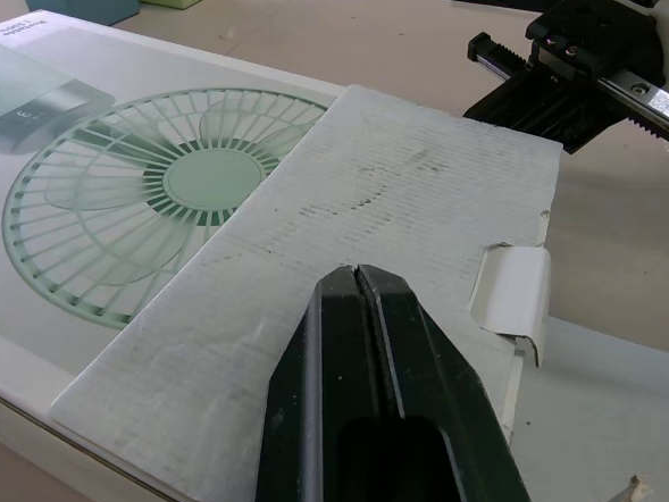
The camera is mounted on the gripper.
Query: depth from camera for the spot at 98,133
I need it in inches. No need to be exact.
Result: About 6 inches.
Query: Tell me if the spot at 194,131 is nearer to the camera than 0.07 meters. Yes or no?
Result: no
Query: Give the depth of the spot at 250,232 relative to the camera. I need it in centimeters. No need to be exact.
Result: Around 12 centimeters.
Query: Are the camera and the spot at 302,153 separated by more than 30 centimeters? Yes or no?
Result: no
